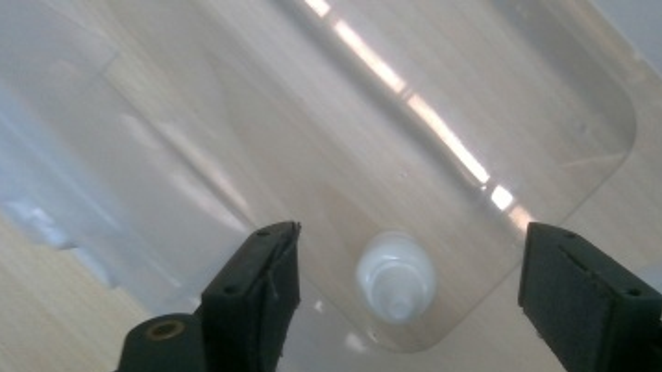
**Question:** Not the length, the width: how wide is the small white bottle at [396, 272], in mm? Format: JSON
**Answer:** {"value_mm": 39}

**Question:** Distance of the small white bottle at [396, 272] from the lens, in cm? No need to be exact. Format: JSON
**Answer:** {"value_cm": 21}

